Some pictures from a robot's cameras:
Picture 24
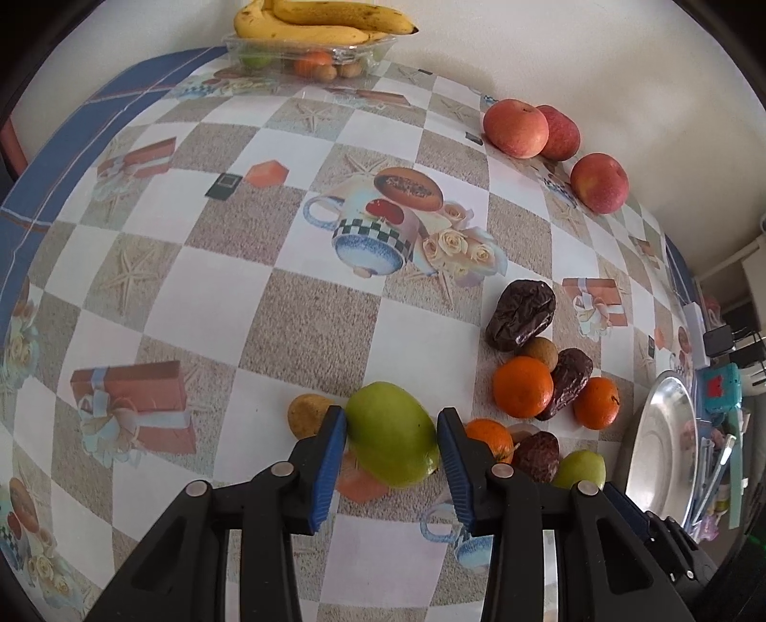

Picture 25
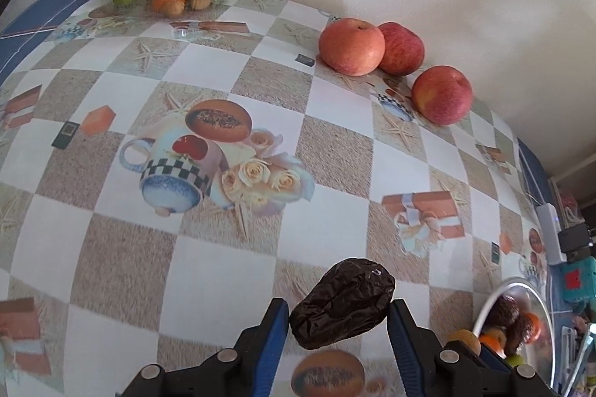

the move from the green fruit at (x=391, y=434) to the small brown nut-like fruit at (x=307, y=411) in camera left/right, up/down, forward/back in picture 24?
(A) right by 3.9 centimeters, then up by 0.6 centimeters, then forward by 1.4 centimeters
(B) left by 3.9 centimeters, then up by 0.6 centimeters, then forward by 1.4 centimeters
B
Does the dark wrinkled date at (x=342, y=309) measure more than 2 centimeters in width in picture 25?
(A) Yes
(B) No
A
